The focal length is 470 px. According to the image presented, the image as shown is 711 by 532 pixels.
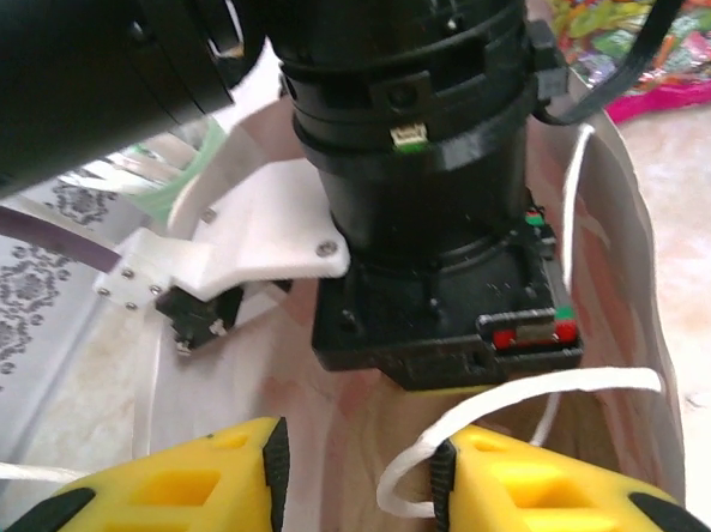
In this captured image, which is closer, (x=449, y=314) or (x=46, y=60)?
(x=46, y=60)

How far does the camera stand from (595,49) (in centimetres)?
42.3

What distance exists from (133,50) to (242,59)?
2.5 centimetres

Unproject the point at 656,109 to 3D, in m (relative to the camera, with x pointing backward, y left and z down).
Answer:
(-0.411, -0.264, -0.137)

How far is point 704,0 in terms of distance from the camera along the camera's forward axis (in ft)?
1.307

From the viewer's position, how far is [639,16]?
409 mm

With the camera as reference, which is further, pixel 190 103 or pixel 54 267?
pixel 54 267

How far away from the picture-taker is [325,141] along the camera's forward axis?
4.21 inches

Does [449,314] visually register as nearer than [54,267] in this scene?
Yes

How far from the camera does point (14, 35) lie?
0.217 feet

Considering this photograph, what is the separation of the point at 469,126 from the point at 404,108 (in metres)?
0.015

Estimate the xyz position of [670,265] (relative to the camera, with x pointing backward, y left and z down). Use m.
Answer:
(-0.355, -0.240, 0.000)

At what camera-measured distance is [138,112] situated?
81 millimetres

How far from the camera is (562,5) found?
0.473 metres

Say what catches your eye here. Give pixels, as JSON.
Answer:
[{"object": "white cord handle", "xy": [568, 385]}]

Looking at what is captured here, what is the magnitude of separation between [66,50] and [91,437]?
0.525 m

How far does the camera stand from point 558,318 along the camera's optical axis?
11.3 cm

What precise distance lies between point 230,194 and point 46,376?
536 mm
